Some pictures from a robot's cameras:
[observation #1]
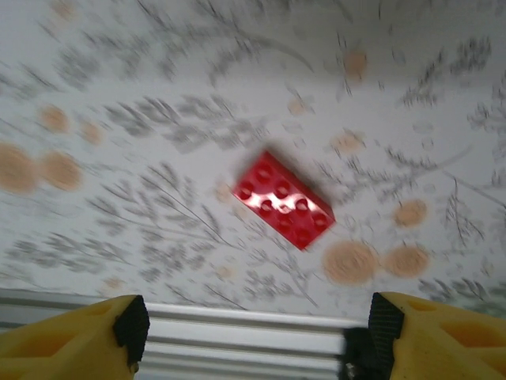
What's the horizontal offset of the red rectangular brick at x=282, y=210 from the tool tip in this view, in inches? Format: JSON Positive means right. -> {"right_in": 0.7}
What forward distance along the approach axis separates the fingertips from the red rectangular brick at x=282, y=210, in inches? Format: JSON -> {"value_in": 4.0}
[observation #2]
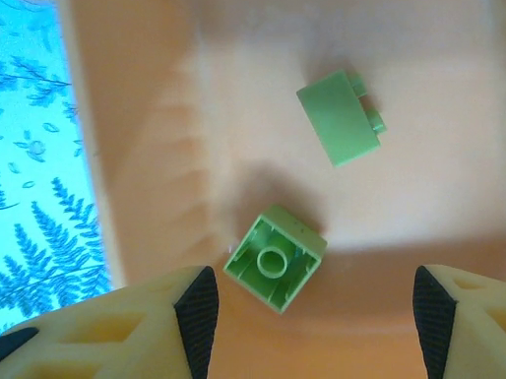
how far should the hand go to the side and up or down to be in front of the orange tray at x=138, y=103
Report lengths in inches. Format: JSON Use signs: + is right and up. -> {"right_in": -2.5, "up_in": 1.0}
